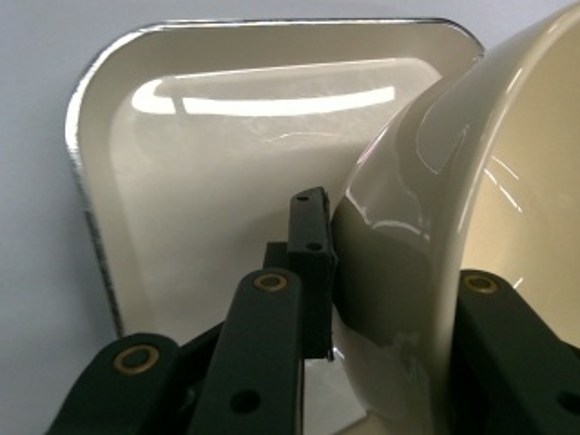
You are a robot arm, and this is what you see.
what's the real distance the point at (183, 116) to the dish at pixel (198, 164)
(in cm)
1.5
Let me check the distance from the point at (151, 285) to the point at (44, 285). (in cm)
2.7
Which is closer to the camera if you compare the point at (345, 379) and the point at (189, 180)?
point at (189, 180)
